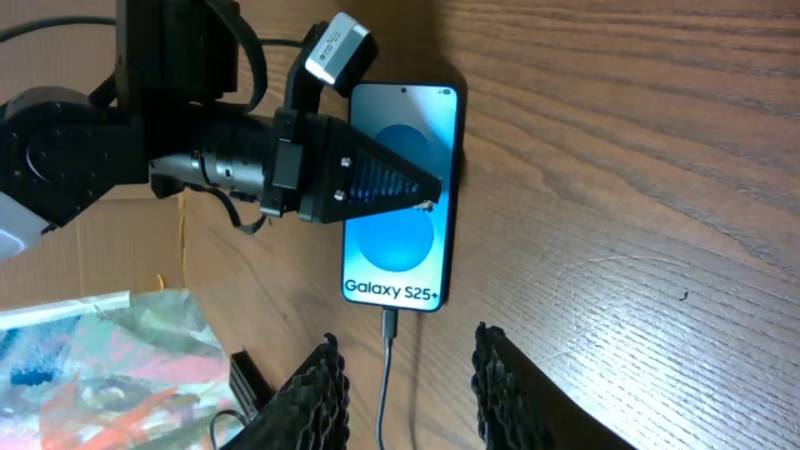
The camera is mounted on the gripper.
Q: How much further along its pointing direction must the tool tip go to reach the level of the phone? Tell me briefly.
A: Around 210 mm to go.
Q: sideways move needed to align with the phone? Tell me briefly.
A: Close to 6 mm right.
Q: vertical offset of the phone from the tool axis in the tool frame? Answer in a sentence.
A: Nudge it 24 mm up.
